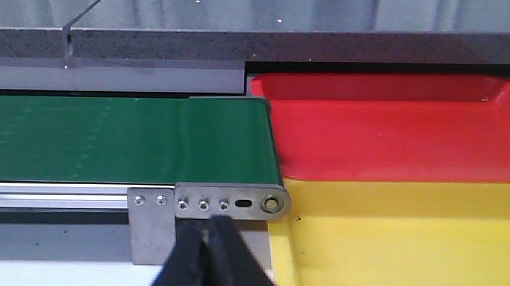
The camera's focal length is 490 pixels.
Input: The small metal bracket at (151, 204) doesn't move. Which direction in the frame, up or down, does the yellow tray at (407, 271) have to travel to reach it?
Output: Up
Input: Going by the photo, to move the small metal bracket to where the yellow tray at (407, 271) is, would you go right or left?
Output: Right
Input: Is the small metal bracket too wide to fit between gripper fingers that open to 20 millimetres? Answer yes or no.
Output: Yes
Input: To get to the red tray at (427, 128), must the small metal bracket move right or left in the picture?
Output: Right
